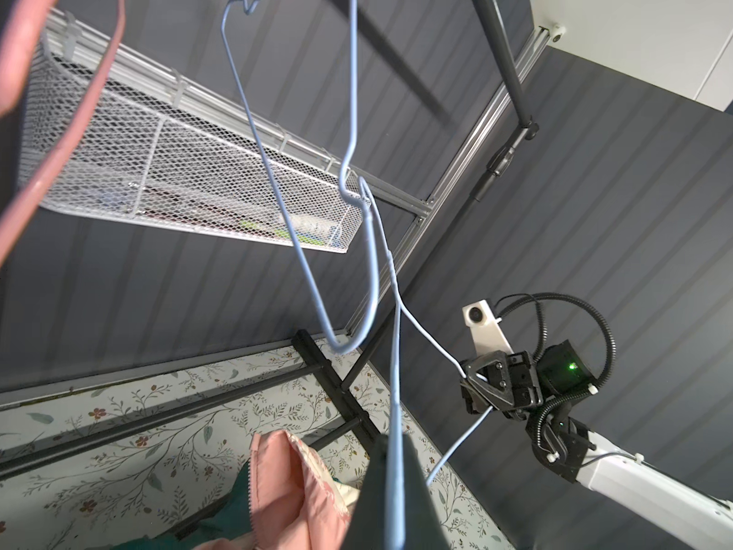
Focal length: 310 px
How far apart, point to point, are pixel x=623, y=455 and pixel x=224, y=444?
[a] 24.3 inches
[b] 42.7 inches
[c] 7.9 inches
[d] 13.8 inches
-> a
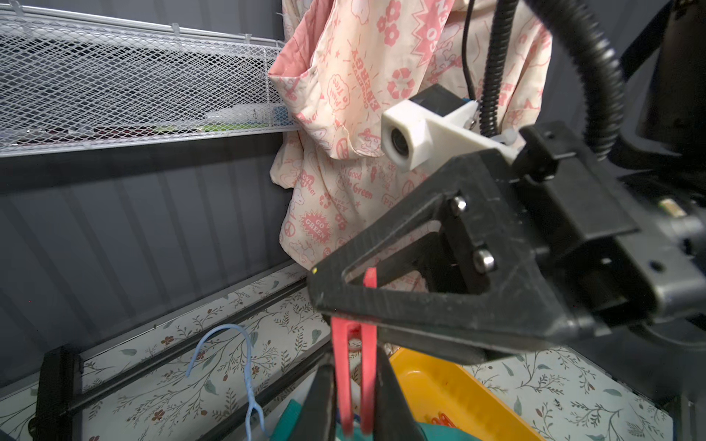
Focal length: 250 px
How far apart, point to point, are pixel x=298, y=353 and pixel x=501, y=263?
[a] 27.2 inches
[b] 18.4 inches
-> b
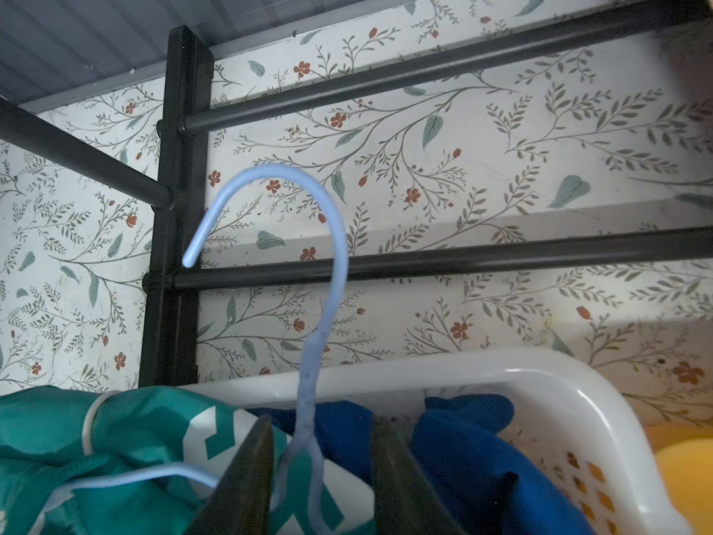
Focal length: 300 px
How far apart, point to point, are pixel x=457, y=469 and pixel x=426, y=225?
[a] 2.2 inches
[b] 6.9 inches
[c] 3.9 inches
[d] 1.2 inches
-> b
